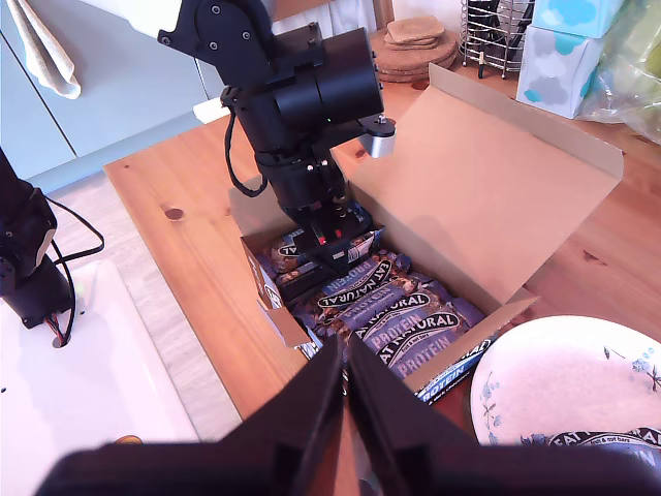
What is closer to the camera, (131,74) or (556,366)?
(556,366)

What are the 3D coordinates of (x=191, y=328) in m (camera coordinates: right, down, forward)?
(-0.164, 0.087, 0.526)

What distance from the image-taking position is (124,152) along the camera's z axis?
2.015 metres

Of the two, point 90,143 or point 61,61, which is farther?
point 90,143

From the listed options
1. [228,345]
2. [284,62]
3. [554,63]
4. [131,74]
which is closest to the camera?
[284,62]

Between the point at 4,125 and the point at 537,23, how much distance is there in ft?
5.887

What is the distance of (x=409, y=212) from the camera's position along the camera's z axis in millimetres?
478

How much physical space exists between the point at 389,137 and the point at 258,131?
4.39 inches

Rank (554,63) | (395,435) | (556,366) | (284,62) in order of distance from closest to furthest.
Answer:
1. (395,435)
2. (284,62)
3. (556,366)
4. (554,63)

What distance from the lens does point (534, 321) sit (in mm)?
436

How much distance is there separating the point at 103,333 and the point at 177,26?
0.367 metres

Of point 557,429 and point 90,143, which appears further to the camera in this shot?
point 90,143

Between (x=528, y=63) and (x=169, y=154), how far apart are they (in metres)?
0.587

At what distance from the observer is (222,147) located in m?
0.776

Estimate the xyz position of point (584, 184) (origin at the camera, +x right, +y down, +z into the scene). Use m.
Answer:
(0.208, -0.056, 0.397)

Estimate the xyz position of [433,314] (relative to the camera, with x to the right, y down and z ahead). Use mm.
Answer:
(86, 58, 420)

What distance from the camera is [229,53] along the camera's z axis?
0.311 metres

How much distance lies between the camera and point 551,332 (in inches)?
17.23

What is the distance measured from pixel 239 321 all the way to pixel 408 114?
0.299m

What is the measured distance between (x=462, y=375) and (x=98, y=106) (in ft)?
6.092

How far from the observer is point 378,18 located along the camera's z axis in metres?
0.957

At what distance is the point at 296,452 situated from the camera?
0.226 feet

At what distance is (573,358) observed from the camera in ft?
1.424
